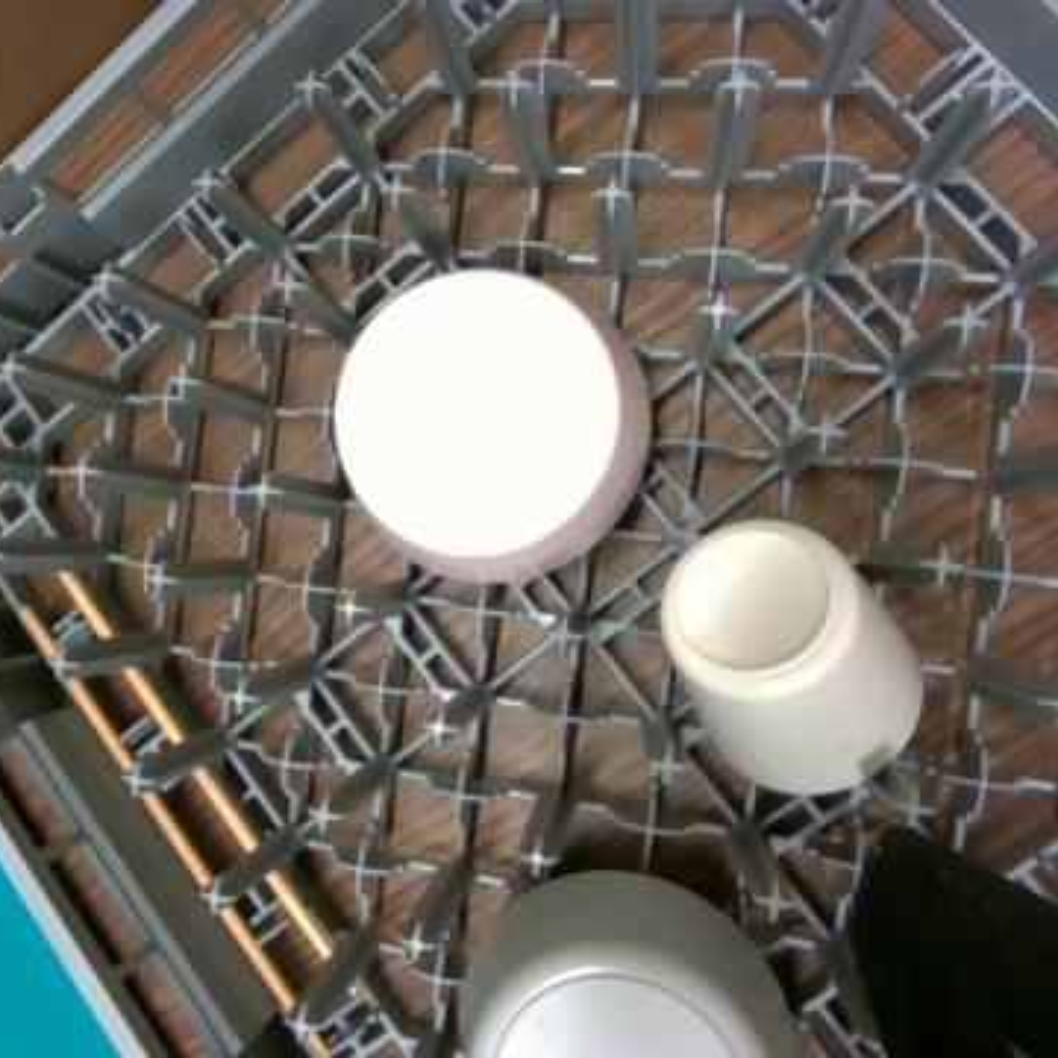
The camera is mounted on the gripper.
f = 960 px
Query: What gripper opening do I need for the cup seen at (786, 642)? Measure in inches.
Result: roughly 2.5 inches
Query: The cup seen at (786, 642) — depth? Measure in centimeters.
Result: roughly 27.1 centimeters
